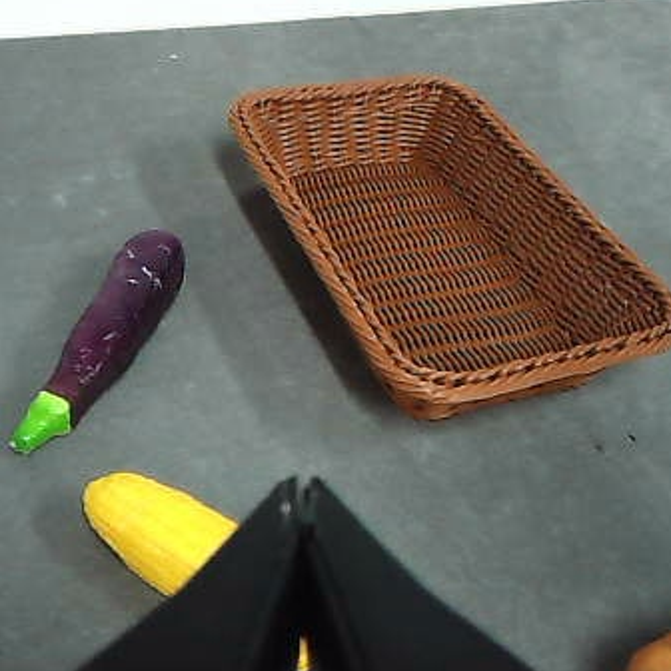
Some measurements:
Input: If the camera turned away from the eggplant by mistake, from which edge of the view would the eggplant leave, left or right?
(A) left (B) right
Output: (A) left
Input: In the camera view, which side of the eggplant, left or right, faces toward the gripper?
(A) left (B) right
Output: (B) right
